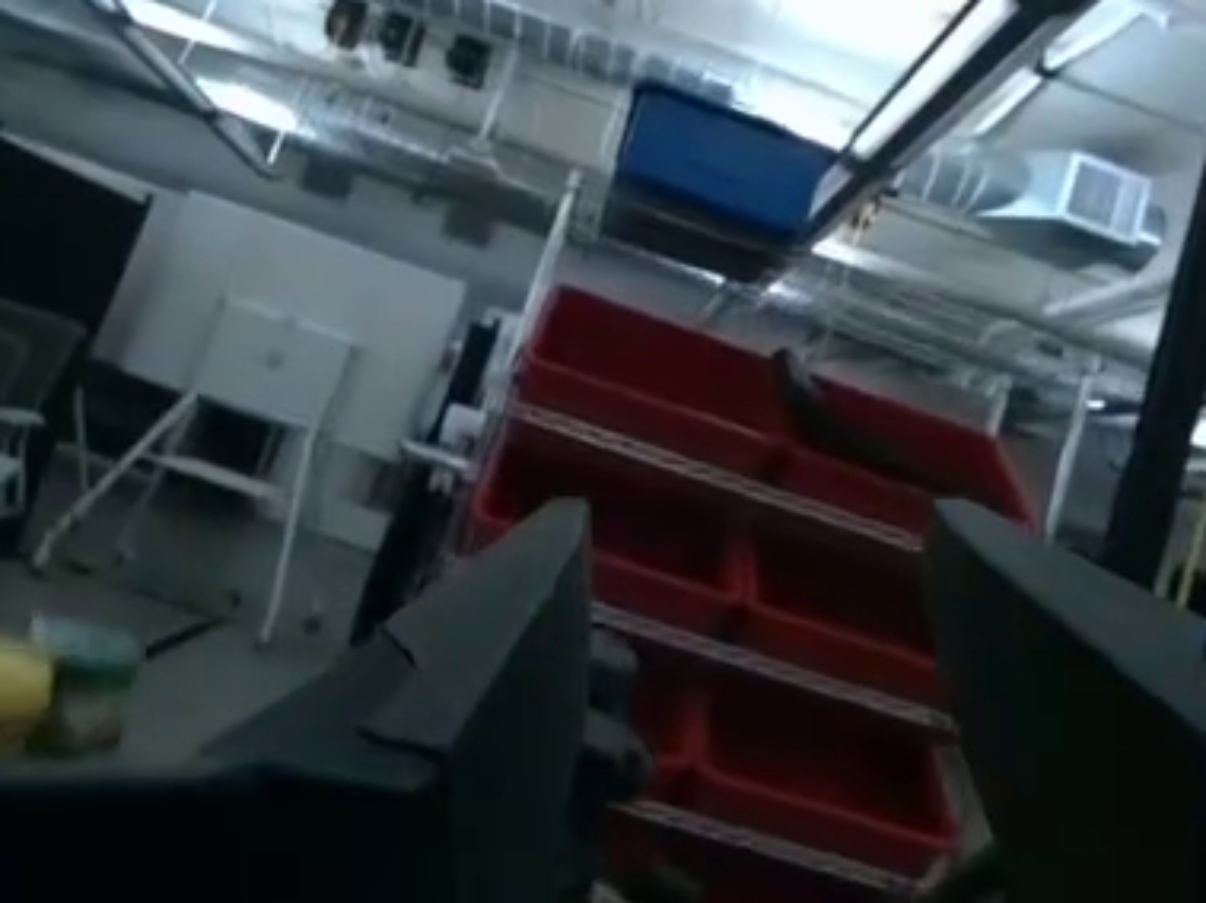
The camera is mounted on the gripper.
- What is the depth value of the red box near [822, 774] in meters? Format: JSON
- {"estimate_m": 2.17}
- Can u tell how long the red box near [822, 774] is
Report lengths in meters. Format: JSON
- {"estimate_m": 0.52}
- Is the breadth of the red box near [822, 774] smaller than 0.62 m? Format: JSON
- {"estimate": true}
